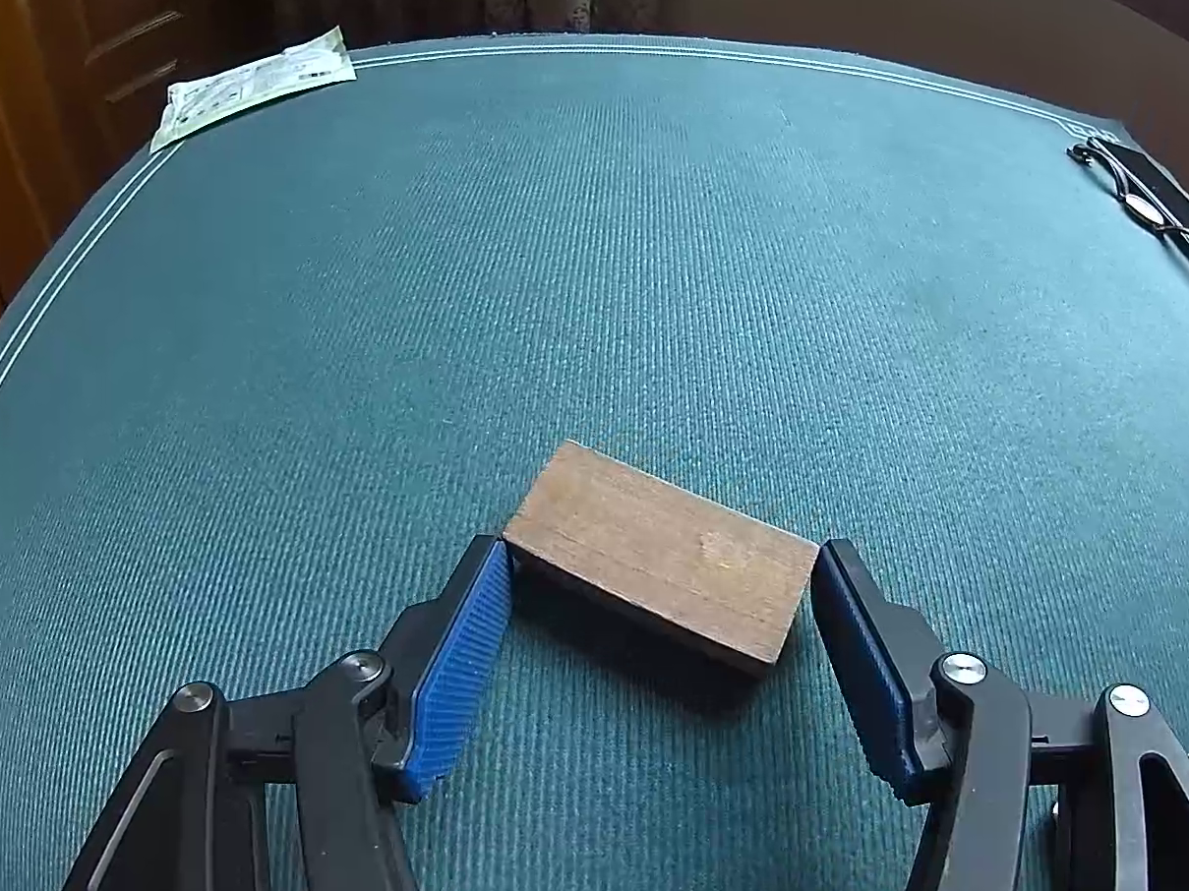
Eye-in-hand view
Consider two statements: the brown wooden block at <667, 556> is to the right of the paper packet at <255, 84>, and the brown wooden block at <667, 556> is to the left of the paper packet at <255, 84>. Which statement holds, the first claim or the second claim? The first claim.
Swinging the camera left or right: which one points it more away from the paper packet at <255, 84>? Right.
A caption banner slides in from one edge of the photo. From which edge, bottom or top, must it come to cover the paper packet at <255, 84> before the brown wooden block at <667, 556>? Top.
